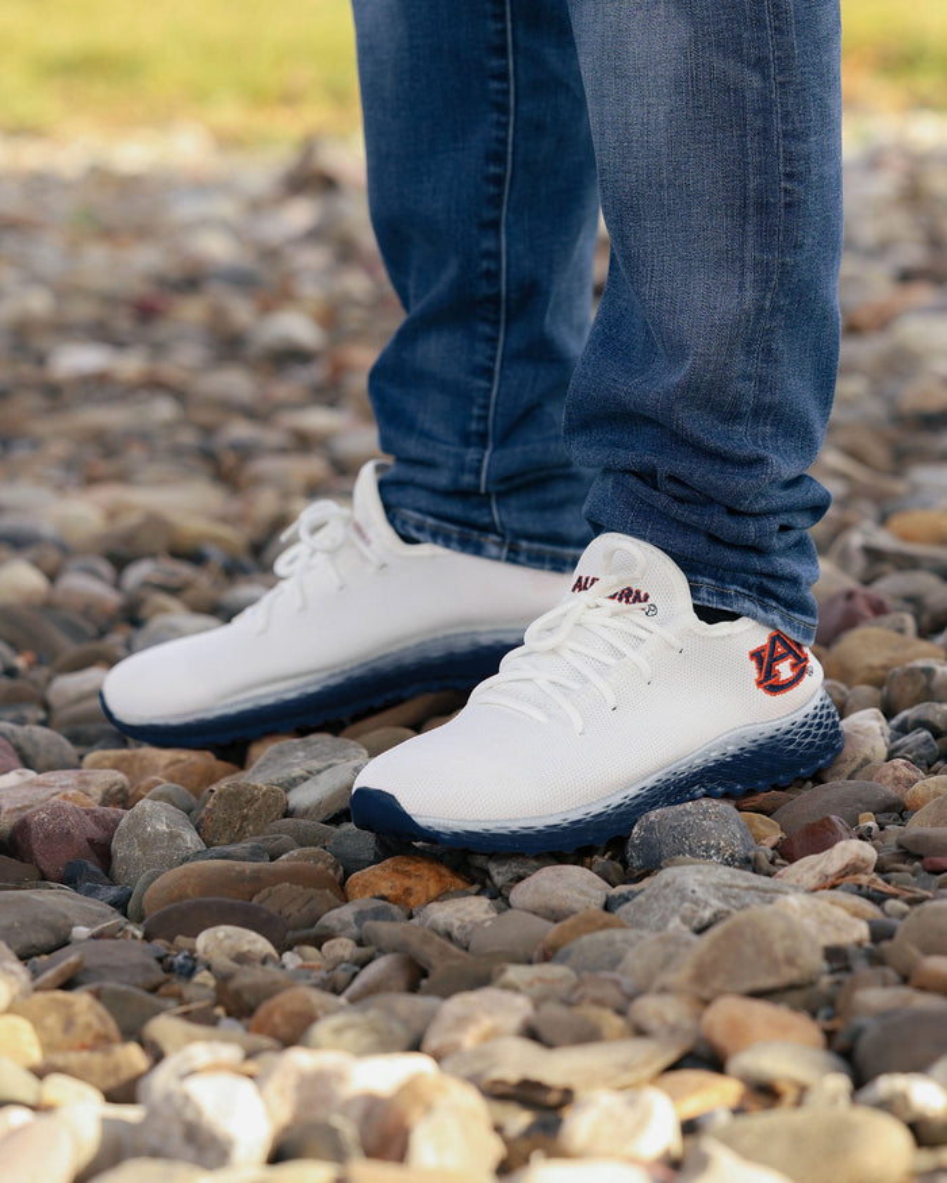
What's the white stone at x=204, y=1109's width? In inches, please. Approximately 2.5 inches.
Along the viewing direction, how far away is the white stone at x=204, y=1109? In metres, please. I'd estimate 0.981 metres.
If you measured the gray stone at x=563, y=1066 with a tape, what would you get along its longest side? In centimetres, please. I'd put the gray stone at x=563, y=1066 at 11.1 centimetres.
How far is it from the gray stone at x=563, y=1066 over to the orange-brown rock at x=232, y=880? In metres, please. I get 0.280 metres.
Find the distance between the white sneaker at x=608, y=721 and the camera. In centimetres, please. I'd say 126.9 centimetres.
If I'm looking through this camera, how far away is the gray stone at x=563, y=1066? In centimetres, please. 101.5 centimetres.
